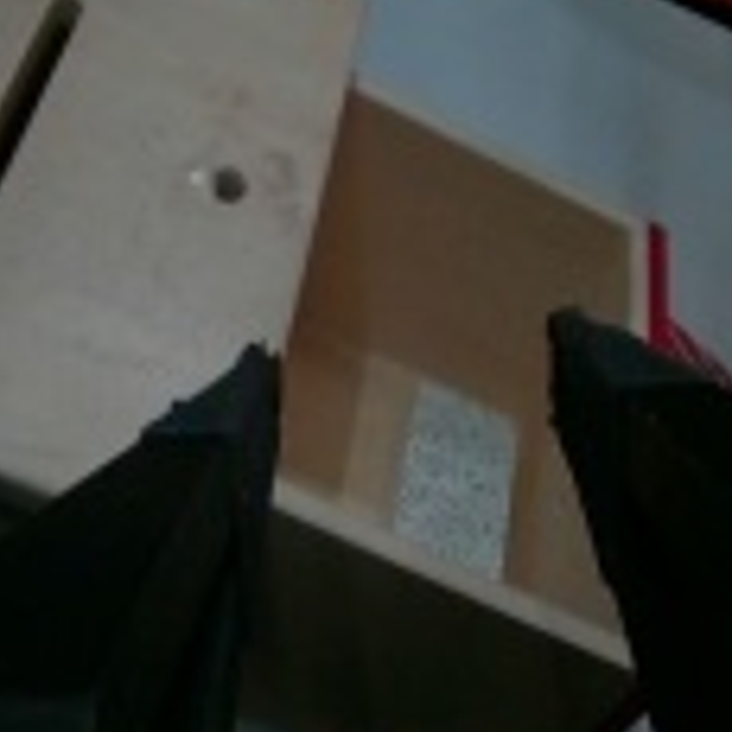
Checking the surface at (264,181) against the open tray at (467,423), the one with less depth is the surface at (264,181).
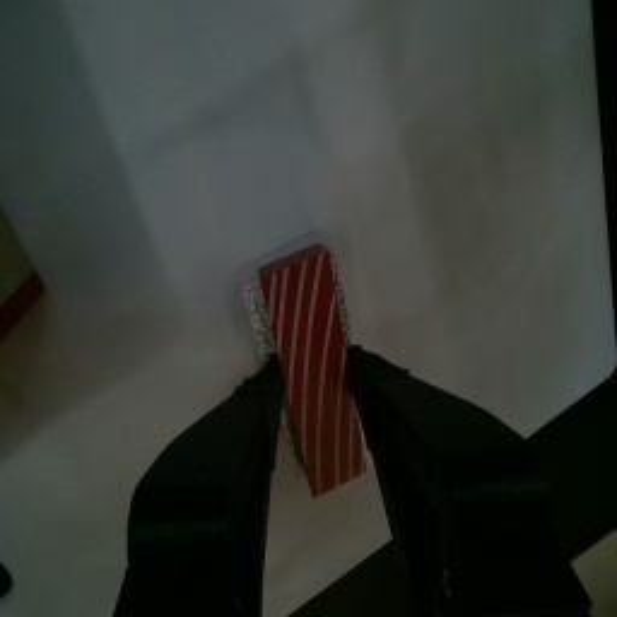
Checking the salmon sushi at (309,350) against the white mat at (459,194), the one with less depth is the salmon sushi.
